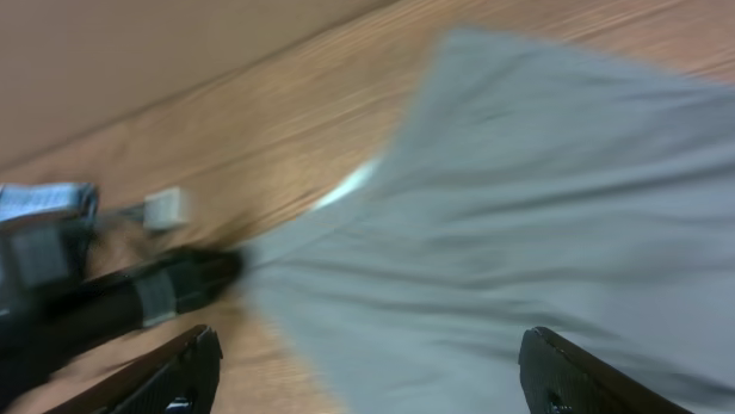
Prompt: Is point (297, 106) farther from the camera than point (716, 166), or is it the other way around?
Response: point (297, 106)

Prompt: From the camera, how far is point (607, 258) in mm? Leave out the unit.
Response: 382

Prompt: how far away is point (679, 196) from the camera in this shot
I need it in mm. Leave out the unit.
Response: 376

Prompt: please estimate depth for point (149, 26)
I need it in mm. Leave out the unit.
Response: 522

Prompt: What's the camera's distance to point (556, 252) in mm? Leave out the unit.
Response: 399

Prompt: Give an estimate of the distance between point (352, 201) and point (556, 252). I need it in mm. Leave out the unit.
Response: 242

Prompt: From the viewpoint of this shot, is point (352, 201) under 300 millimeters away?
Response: No

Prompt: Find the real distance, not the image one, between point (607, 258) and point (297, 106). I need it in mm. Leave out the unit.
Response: 440

